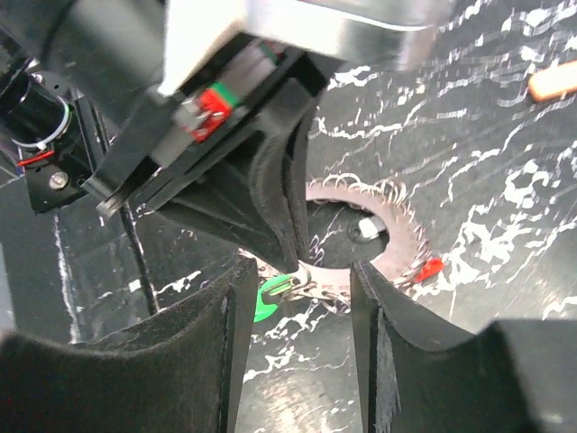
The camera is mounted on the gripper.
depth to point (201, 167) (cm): 13.9
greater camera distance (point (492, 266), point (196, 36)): point (492, 266)
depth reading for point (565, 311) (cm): 27.1
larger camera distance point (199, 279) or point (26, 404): point (199, 279)
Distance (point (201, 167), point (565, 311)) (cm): 28.4
